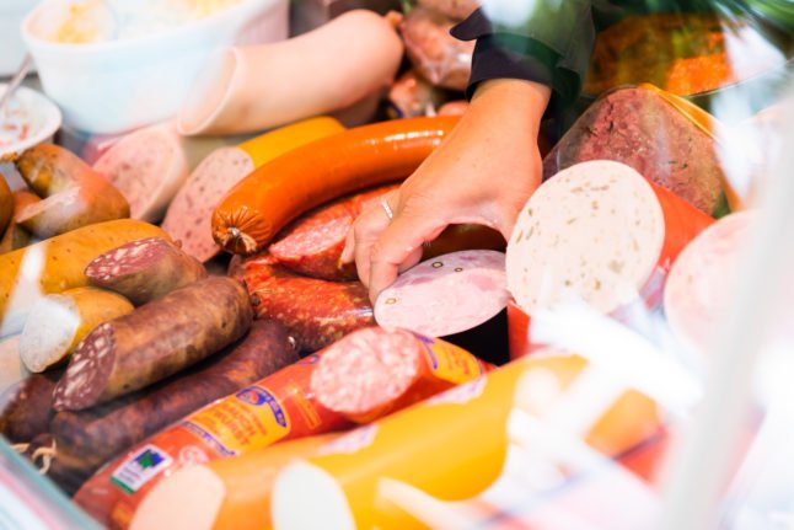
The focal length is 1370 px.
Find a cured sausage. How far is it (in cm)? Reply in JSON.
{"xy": [321, 178], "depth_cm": 112.5}
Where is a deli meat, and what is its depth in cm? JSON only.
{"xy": [155, 343], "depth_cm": 82.8}
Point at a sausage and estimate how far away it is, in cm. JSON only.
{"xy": [170, 399], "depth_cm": 82.1}
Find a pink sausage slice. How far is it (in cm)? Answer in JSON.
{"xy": [446, 294], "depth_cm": 88.4}
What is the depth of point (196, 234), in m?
1.140
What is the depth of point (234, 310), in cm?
88.6
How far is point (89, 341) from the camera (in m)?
0.831
